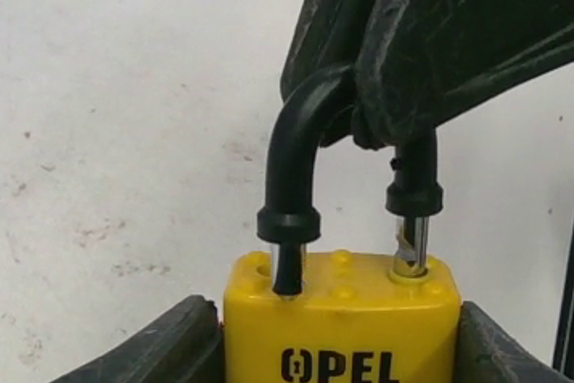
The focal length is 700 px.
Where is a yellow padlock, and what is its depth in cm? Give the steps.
Pixel: (340, 353)
Endpoints: (226, 356), (453, 364)
Span in the image = sqrt((453 - 226)^2 + (364 - 356)^2) = 227 px
Physical span: about 4.1 cm
Depth = focal length * physical span / span in the image = 700 * 4.1 / 227 = 12.6 cm
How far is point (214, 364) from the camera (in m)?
0.132
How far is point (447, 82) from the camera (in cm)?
11.1
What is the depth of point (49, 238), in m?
0.371
